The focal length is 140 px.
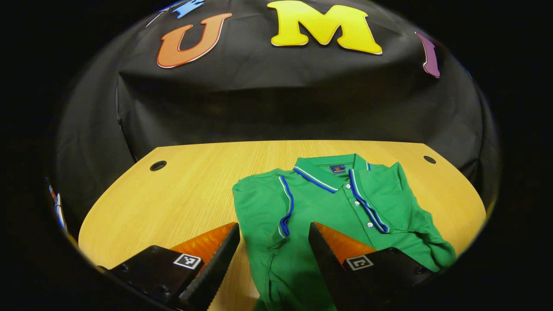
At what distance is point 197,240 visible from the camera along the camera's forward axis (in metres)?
0.080

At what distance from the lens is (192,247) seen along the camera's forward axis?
6.9 cm

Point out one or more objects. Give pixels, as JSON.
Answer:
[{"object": "green polo shirt", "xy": [341, 215]}, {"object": "wooden table", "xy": [181, 198]}]

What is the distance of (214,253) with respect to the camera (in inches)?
2.73

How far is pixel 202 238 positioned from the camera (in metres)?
0.085

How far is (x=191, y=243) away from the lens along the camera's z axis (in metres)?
0.073
